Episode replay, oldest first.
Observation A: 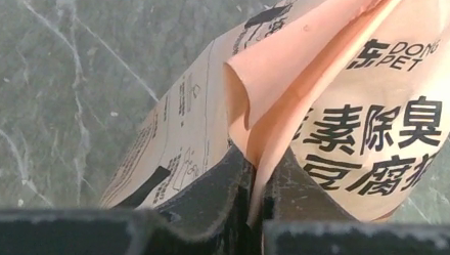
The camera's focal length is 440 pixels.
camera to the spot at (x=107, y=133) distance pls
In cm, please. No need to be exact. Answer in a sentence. The distance between the lens and the spot at (x=107, y=133) is 34 cm.
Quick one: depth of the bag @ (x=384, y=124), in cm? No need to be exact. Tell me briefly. The camera is separated from the bag @ (x=384, y=124) by 16 cm.
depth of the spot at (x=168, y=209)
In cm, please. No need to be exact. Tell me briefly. The spot at (x=168, y=209) sits 9 cm from the camera.
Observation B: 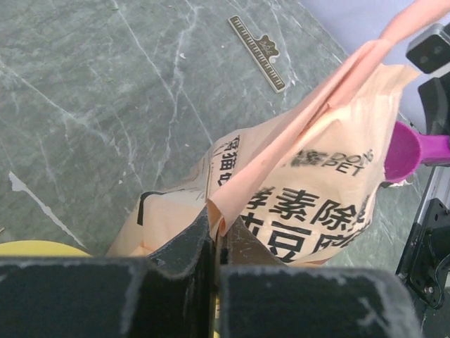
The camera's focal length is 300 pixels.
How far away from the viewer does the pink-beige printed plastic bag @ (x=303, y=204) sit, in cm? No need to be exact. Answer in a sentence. In camera coordinates, the pink-beige printed plastic bag @ (x=303, y=204) has a depth of 15 cm.
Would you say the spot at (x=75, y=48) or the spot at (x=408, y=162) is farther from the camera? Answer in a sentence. Of the spot at (x=75, y=48) and the spot at (x=408, y=162), the one farther from the camera is the spot at (x=75, y=48).
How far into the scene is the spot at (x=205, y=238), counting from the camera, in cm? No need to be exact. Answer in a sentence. The z-distance from the camera to the spot at (x=205, y=238) is 10 cm.
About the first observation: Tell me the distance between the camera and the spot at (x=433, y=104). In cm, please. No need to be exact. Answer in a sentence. From the lens, the spot at (x=433, y=104) is about 16 cm away.
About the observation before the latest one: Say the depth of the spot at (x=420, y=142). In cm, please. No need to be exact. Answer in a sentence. The distance from the camera to the spot at (x=420, y=142) is 16 cm.
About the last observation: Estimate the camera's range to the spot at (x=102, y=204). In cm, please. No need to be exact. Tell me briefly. The depth of the spot at (x=102, y=204) is 31 cm.
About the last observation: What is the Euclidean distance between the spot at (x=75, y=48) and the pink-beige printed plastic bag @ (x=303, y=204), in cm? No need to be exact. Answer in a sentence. In the real scene, the spot at (x=75, y=48) and the pink-beige printed plastic bag @ (x=303, y=204) are separated by 35 cm, point to point.
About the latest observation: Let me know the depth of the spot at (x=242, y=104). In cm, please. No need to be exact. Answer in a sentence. Judging by eye, the spot at (x=242, y=104) is 45 cm from the camera.
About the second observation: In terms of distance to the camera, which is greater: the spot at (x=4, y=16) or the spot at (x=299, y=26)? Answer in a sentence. Between the spot at (x=4, y=16) and the spot at (x=299, y=26), the more distant from the lens is the spot at (x=299, y=26).
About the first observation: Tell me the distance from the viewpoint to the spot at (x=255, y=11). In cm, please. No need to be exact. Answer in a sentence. Judging by eye, the spot at (x=255, y=11) is 43 cm from the camera.
